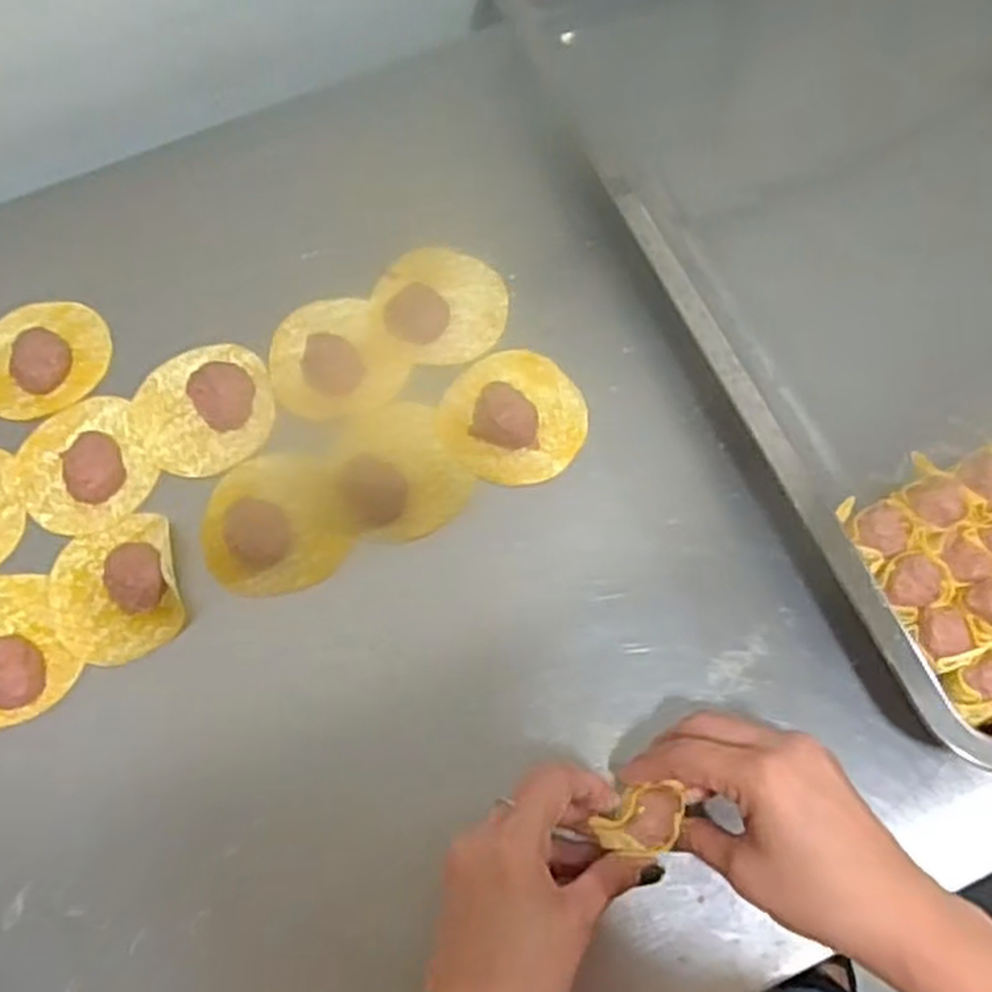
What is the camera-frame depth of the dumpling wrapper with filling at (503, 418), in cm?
51.1
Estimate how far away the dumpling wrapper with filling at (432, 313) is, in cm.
54.0
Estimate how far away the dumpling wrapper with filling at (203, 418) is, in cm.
52.4
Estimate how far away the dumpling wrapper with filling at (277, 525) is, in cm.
49.1
